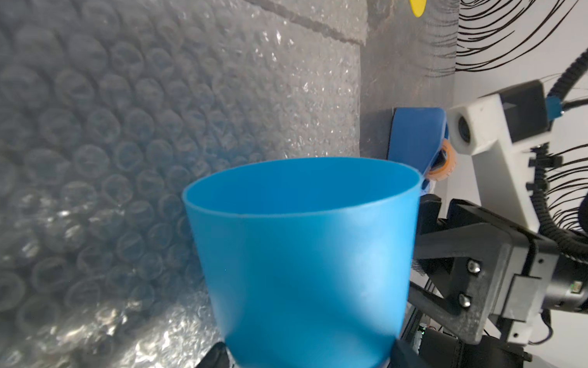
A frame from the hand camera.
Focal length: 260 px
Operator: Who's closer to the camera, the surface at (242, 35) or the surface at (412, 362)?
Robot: The surface at (412, 362)
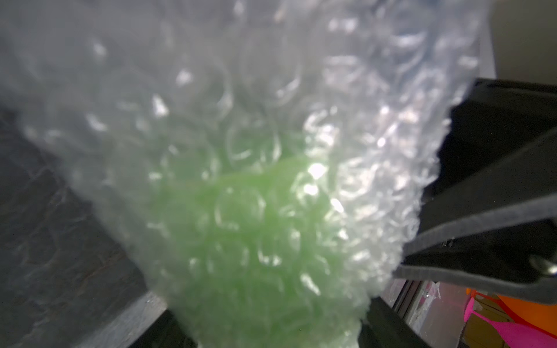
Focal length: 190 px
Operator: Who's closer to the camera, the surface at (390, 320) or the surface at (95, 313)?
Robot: The surface at (390, 320)
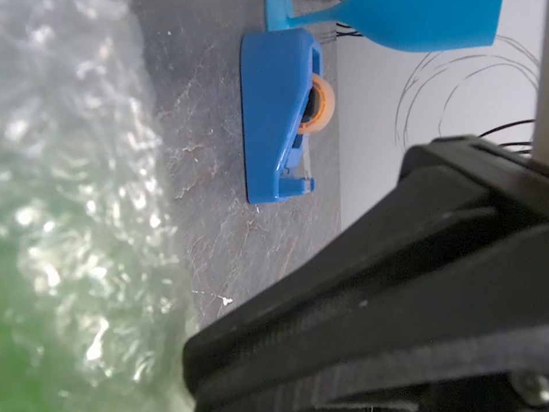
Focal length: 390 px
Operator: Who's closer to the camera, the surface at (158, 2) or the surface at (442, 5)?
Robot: The surface at (158, 2)
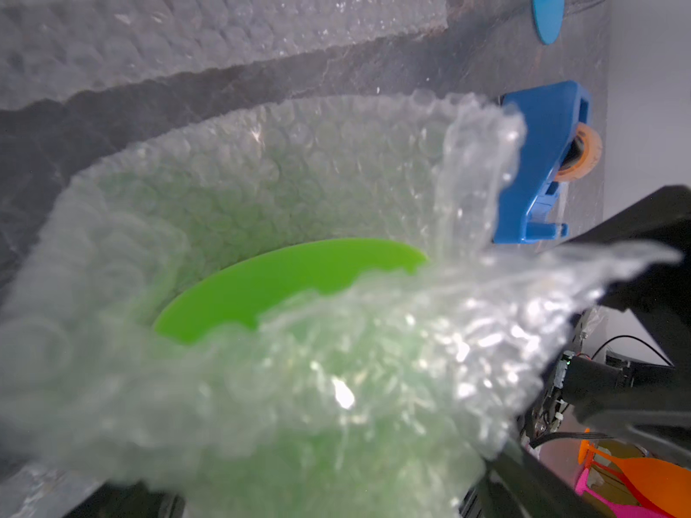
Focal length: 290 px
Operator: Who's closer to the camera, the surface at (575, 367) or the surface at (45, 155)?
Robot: The surface at (45, 155)
